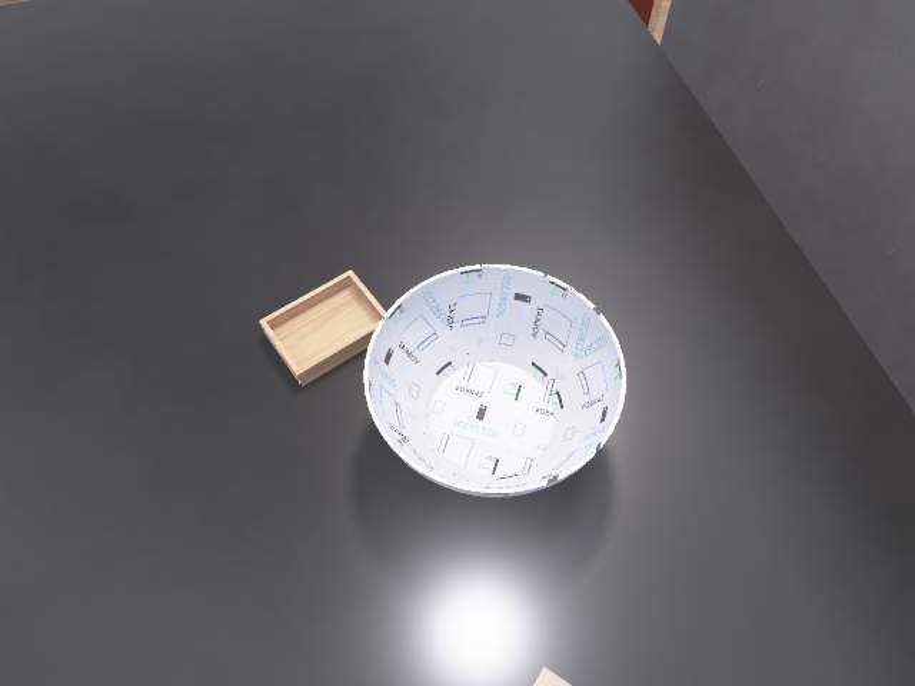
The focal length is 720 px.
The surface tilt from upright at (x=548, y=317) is 26°.
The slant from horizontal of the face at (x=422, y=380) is 53°.
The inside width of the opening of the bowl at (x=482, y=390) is 0.17 metres.
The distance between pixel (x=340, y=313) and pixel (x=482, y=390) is 0.14 metres.
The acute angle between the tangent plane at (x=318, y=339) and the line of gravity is 90°.
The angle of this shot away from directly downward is 32°.
